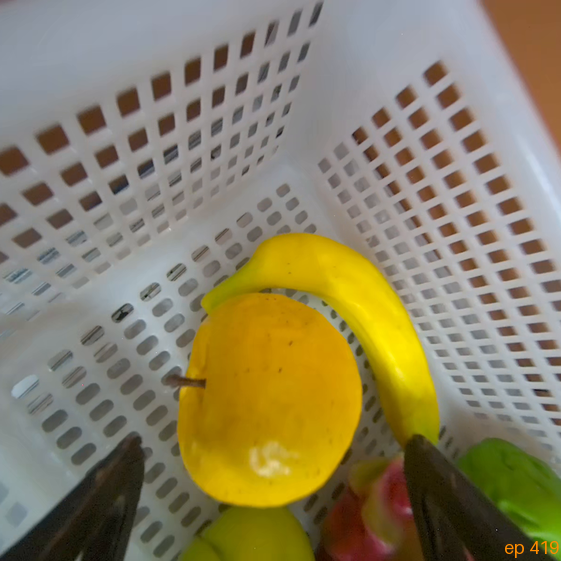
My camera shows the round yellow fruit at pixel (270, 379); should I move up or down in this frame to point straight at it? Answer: Up.
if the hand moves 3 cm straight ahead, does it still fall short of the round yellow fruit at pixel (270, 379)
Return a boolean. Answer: False
